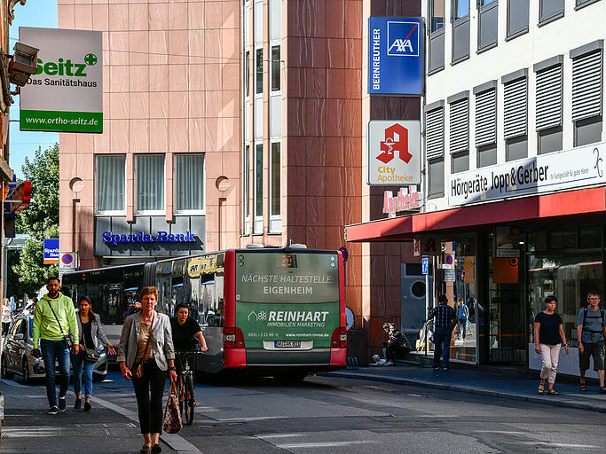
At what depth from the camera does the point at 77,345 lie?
15.8 meters

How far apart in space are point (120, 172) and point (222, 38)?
7150 mm

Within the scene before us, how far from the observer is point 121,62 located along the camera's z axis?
156ft

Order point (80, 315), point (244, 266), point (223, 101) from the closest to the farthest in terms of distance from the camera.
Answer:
point (80, 315)
point (244, 266)
point (223, 101)

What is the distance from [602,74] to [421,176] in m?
8.04

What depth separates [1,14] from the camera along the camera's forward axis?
11.2 metres

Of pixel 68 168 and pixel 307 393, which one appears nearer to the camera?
pixel 307 393

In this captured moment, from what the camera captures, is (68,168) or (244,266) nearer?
(244,266)

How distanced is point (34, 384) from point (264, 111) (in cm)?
1783

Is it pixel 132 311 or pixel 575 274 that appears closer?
pixel 575 274

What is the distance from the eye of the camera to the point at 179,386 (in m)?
14.2

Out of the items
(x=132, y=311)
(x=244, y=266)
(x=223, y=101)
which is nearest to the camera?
(x=244, y=266)

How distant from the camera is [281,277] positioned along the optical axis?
2165 cm

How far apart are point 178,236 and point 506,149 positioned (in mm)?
24896

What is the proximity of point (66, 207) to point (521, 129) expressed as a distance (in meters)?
28.5

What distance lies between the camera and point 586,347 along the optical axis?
19555 mm

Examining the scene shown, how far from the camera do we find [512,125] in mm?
24442

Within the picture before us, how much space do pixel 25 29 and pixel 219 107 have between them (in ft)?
92.1

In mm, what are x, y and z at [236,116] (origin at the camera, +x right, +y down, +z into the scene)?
(-2744, -4555, 47160)

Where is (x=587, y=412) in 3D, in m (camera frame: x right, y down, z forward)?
(4.15, 2.71, 16.74)

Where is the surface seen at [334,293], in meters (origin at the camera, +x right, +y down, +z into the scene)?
(0.60, 1.27, 22.05)

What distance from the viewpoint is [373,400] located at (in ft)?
59.6

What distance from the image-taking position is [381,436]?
12.8m
